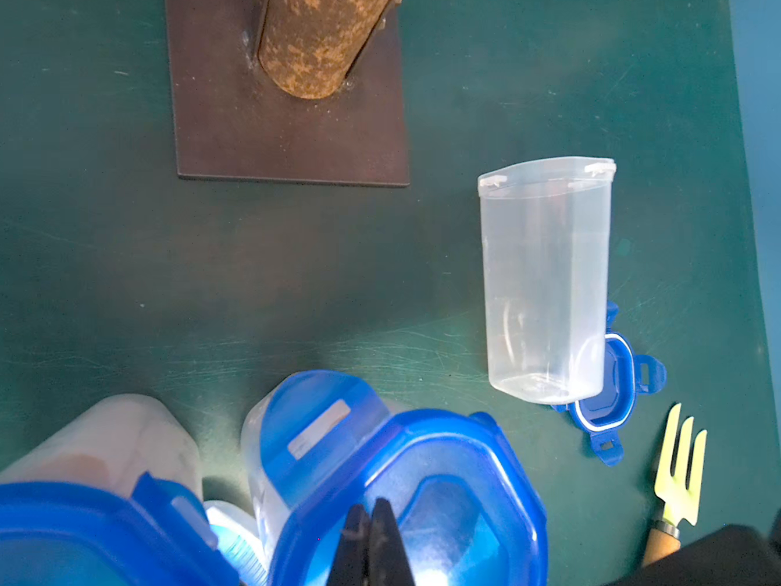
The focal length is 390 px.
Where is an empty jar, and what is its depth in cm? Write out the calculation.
Location: (544, 276)
Endpoints: (533, 401), (548, 159)
Apparent span = sqrt((548 - 533)^2 + (401 - 159)^2) = 242 px
Actual span ≈ 13.4 cm
Distance from the camera = focal length * actual span / apparent span = 390 * 13.4 / 242 = 21.6 cm
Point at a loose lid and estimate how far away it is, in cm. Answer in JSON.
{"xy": [616, 386], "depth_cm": 34.4}
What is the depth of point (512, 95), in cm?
30.4
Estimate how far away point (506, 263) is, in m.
0.24
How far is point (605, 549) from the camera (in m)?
0.34
